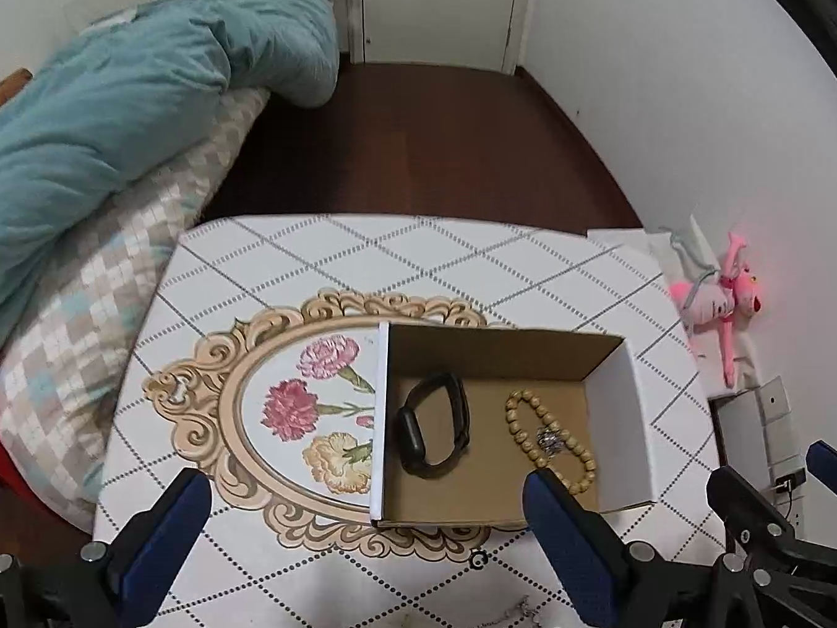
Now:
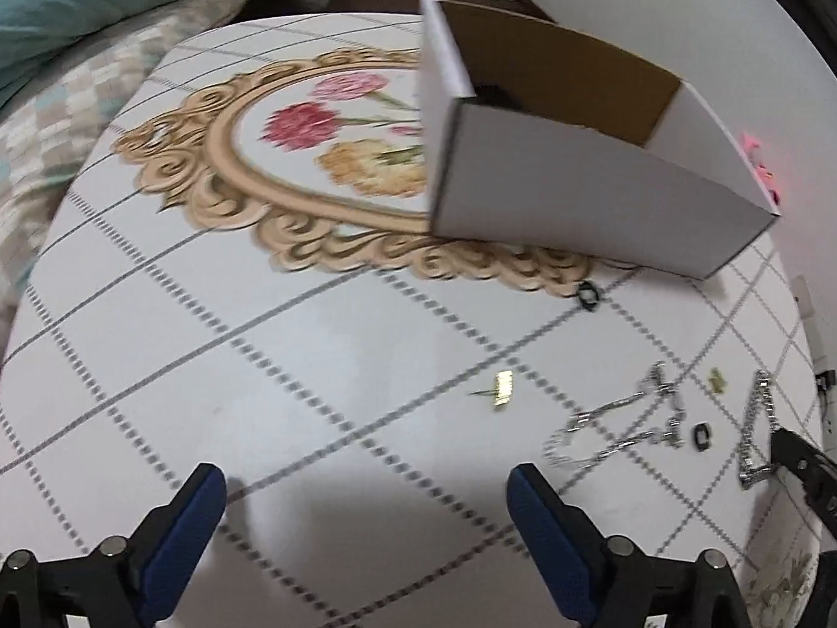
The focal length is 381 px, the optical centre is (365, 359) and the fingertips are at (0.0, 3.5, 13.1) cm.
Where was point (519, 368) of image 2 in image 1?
[419, 608]
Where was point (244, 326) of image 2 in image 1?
[262, 578]
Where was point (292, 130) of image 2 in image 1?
[284, 416]
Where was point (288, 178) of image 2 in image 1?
[283, 472]
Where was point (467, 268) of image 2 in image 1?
[396, 548]
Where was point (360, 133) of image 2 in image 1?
[333, 424]
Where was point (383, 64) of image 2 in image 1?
[357, 321]
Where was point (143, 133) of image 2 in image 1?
[167, 382]
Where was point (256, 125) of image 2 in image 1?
[257, 403]
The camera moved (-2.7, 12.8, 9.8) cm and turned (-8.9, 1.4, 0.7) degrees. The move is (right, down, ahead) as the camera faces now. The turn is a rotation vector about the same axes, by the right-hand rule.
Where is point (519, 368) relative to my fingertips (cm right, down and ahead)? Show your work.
In image 1: (419, 608)
Lens distortion: too large to triangulate
Depth ≈ 13.8 cm
Right of the camera ≈ 5.9 cm
Down from the camera ≈ 0.3 cm
Offset = (right, down, depth) - fingertips = (5.9, 0.3, 13.8) - (0.0, 3.5, 13.1) = (5.9, -3.2, 0.7) cm
Between the fingers? no
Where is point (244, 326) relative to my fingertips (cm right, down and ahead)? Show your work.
In image 1: (262, 578)
Lens distortion: too large to triangulate
Depth ≈ 14.3 cm
Right of the camera ≈ -4.7 cm
Down from the camera ≈ -1.3 cm
Offset = (right, down, depth) - fingertips = (-4.7, -1.3, 14.3) - (0.0, 3.5, 13.1) = (-4.7, -4.8, 1.2) cm
Between the fingers? no
